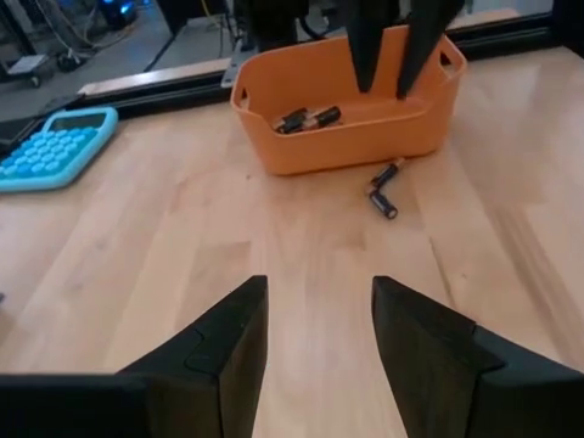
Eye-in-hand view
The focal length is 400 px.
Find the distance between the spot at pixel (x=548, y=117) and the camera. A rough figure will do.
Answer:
0.38 m
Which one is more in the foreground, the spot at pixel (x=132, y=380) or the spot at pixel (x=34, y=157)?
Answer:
The spot at pixel (x=132, y=380)
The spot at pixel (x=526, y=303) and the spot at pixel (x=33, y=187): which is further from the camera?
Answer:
The spot at pixel (x=33, y=187)
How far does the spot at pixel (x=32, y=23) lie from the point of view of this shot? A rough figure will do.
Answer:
4.29 m
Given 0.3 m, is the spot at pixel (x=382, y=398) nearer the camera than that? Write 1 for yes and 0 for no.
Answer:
1
